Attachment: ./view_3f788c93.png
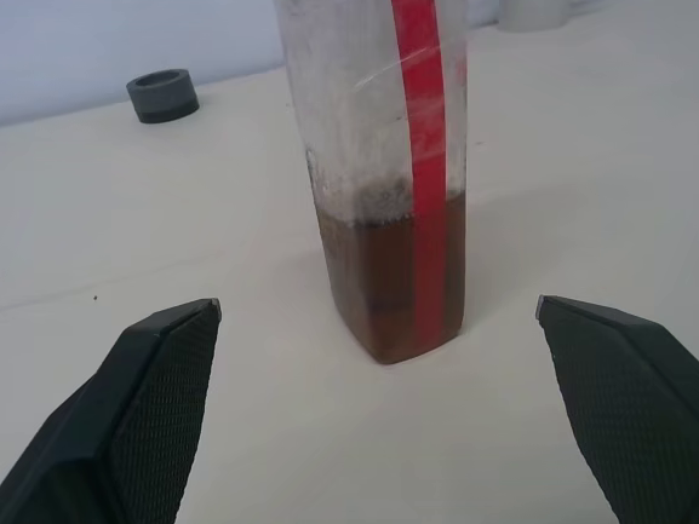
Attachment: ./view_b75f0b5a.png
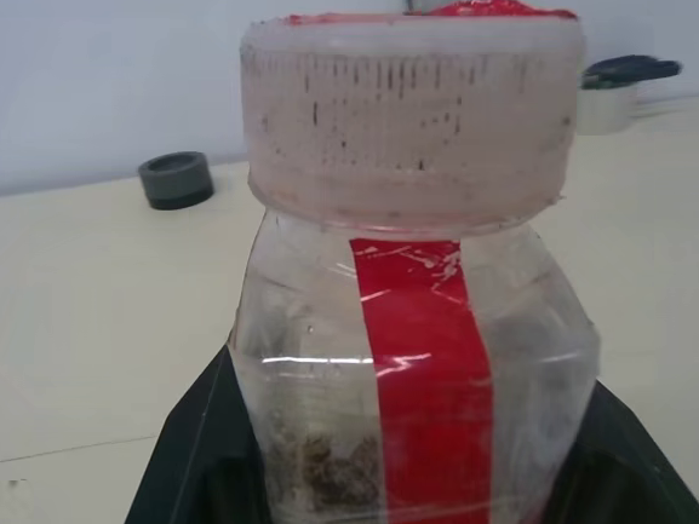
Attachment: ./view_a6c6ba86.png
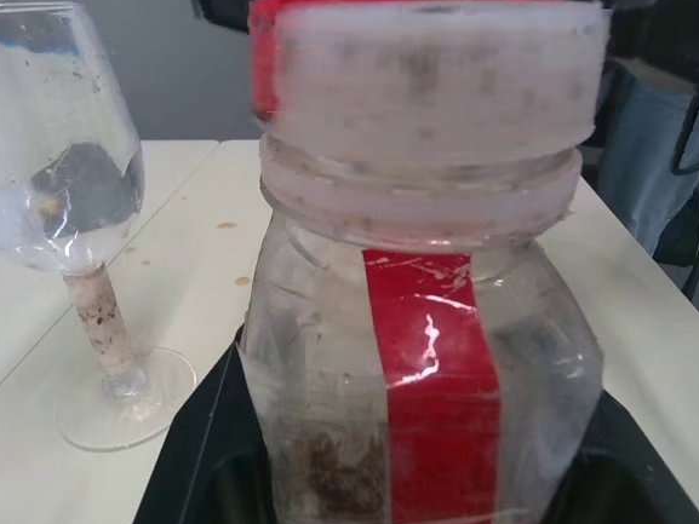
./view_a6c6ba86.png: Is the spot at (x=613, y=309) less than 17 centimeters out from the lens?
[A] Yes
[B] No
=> [B] No
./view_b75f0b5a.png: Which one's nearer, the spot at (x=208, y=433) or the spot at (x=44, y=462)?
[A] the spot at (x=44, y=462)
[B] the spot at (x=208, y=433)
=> [B] the spot at (x=208, y=433)
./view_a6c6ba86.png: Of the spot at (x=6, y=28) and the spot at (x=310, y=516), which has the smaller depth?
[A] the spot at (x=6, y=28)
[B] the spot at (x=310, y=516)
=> [B] the spot at (x=310, y=516)
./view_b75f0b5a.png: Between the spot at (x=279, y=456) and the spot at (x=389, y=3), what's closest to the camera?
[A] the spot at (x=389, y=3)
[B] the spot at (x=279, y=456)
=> [B] the spot at (x=279, y=456)
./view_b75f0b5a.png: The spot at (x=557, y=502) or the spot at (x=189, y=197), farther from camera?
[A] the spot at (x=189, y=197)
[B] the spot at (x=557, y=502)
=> [A] the spot at (x=189, y=197)
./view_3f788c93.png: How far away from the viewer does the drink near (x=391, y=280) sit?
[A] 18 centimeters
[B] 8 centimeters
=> [A] 18 centimeters
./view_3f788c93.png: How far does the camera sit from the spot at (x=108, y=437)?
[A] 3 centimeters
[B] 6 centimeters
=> [B] 6 centimeters
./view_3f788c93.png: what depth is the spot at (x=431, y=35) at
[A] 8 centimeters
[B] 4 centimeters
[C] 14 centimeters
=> [C] 14 centimeters
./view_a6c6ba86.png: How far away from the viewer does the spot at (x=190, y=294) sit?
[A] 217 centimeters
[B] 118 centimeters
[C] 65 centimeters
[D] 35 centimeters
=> [D] 35 centimeters
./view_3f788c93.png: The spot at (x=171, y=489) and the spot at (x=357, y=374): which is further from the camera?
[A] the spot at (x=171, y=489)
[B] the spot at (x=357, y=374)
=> [B] the spot at (x=357, y=374)
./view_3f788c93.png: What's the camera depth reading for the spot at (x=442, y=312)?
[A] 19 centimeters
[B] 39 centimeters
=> [A] 19 centimeters
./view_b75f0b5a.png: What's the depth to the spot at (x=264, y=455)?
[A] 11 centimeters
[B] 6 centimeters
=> [B] 6 centimeters
